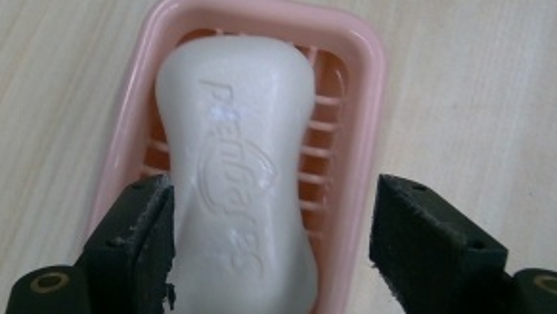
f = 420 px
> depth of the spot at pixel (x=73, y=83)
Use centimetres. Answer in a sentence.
The camera is separated from the spot at pixel (x=73, y=83) by 17.0 centimetres.
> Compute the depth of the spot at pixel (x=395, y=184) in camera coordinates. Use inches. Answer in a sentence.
Measured from the camera, the spot at pixel (x=395, y=184) is 3.8 inches away.
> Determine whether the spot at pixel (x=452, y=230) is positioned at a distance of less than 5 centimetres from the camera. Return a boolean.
False
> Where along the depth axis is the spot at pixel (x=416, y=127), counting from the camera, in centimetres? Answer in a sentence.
From the viewpoint of this photo, the spot at pixel (x=416, y=127) is 17.3 centimetres away.
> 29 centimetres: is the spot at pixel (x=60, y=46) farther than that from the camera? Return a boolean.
False
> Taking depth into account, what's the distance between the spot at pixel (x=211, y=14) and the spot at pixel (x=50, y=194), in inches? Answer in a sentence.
The distance from the spot at pixel (x=211, y=14) to the spot at pixel (x=50, y=194) is 3.8 inches.
